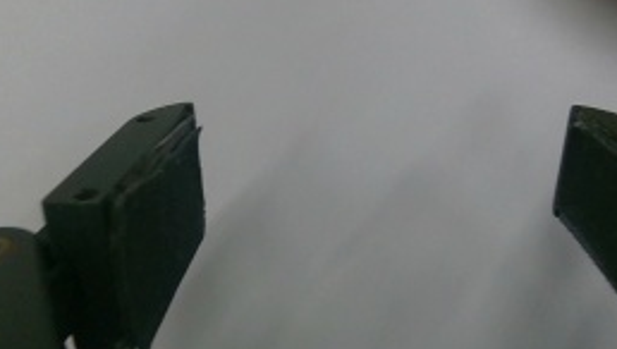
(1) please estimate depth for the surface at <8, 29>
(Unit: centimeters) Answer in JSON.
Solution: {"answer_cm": 15.2}
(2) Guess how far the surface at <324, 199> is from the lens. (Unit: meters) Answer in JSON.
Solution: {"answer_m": 0.126}
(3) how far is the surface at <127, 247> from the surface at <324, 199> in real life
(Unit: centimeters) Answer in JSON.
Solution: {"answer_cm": 5.9}
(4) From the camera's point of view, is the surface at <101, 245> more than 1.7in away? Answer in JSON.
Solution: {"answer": true}
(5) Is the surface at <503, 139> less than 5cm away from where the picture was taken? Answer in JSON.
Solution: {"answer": false}
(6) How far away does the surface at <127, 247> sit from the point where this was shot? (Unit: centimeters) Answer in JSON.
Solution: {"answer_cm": 7.4}
